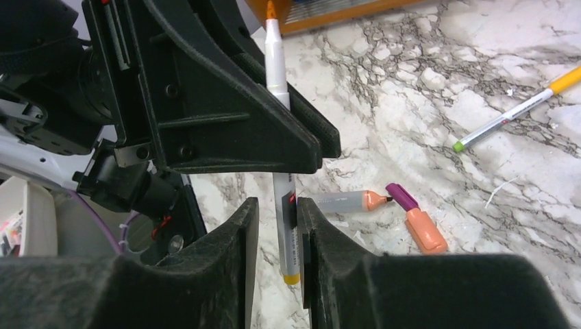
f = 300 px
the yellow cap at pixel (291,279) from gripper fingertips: 0.04 meters
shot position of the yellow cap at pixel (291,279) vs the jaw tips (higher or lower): lower
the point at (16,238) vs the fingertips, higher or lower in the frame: lower
